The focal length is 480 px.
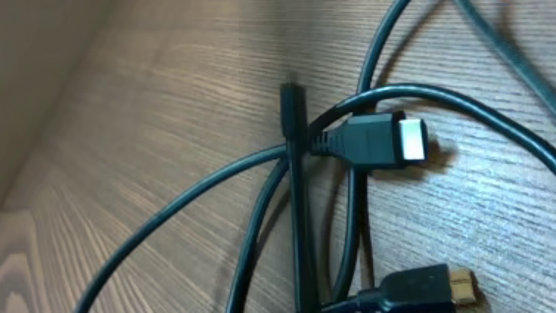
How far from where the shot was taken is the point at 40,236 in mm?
462

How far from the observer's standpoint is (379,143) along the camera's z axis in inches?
6.68

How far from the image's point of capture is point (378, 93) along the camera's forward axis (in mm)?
189

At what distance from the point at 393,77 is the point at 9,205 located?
21.34 inches

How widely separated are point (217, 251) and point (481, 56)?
0.500 ft

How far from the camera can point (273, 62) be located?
0.907ft

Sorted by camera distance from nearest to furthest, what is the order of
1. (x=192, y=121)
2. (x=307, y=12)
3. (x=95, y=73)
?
(x=307, y=12) < (x=192, y=121) < (x=95, y=73)

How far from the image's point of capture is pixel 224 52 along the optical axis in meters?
0.330

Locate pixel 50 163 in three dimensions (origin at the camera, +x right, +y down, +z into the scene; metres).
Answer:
(-0.240, 0.007, 0.537)

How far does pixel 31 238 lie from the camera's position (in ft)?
1.571

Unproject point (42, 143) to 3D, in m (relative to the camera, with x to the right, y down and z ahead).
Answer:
(-0.277, -0.015, 0.598)

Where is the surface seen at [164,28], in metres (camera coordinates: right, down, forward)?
(-0.100, -0.114, 0.443)

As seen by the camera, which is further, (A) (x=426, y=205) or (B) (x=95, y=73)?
(B) (x=95, y=73)

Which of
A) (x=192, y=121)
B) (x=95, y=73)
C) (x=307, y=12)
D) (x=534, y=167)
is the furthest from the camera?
(x=95, y=73)

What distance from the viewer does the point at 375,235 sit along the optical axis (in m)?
0.173

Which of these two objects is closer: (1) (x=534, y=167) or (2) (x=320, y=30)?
(1) (x=534, y=167)

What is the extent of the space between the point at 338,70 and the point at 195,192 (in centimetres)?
9.6

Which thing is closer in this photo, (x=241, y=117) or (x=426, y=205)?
(x=426, y=205)

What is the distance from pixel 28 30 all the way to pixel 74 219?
304mm

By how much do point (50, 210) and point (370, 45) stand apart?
372 mm

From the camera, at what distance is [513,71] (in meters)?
0.156

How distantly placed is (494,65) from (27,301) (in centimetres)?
41.1

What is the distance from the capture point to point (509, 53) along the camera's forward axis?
15.8 centimetres
